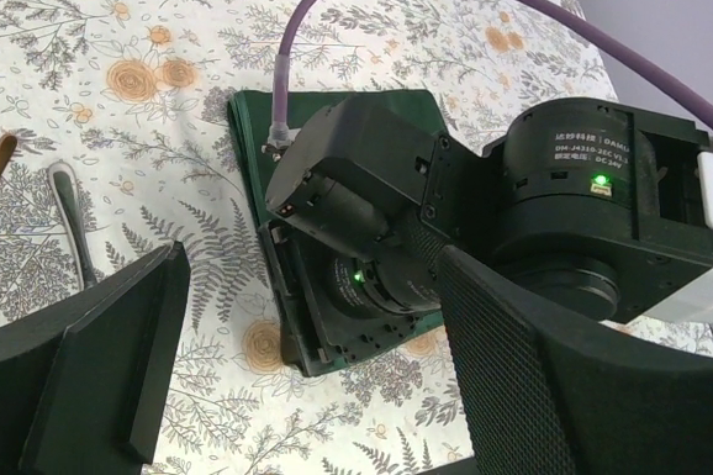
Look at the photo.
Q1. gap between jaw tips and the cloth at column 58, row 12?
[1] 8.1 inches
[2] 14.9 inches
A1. 2

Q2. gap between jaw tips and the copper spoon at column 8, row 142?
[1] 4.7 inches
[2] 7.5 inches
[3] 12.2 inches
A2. 3

